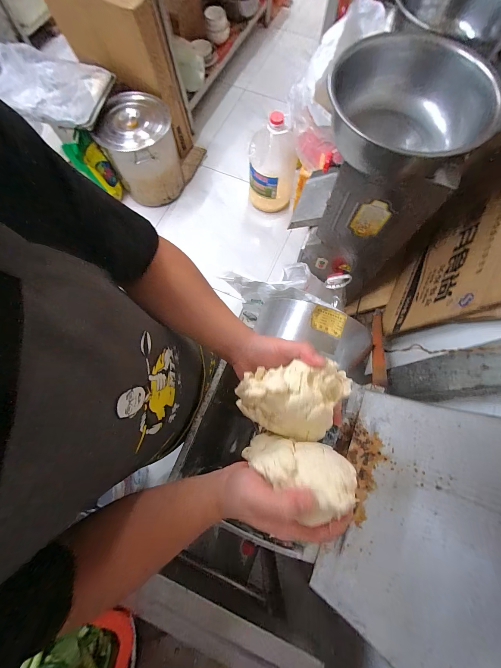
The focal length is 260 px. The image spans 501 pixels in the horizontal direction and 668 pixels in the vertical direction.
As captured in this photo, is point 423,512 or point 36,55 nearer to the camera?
point 423,512

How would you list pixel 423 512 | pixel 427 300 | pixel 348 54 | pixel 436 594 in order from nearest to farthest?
pixel 436 594
pixel 423 512
pixel 348 54
pixel 427 300

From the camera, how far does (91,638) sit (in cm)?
44.8

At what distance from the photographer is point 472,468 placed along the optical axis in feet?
1.383

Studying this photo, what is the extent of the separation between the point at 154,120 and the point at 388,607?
192.3cm

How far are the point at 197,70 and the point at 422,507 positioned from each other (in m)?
2.105

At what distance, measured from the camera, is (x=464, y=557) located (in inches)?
15.03

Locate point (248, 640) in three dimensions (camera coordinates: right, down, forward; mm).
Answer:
(-2, 487, 409)

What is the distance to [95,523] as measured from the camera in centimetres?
30.6

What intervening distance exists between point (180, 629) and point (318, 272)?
1.209 m

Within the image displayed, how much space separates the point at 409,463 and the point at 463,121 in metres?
0.784

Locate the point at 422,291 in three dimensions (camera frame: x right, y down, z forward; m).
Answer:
(0.576, -0.142, 0.863)

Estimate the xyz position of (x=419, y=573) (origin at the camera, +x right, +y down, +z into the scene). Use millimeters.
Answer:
(272, 385, 415)

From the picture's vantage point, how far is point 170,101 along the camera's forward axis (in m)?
1.484

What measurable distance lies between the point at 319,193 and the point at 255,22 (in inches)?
59.50

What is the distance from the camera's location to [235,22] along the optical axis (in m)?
1.630

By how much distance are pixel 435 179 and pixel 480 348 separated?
1.461 ft

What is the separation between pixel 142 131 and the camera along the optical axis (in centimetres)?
130.7

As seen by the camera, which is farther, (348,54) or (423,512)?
(348,54)

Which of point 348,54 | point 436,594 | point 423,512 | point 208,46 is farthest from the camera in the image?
point 208,46

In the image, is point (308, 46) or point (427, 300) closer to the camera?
point (427, 300)

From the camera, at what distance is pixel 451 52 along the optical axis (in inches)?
23.21

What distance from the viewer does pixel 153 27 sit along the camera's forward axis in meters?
1.196
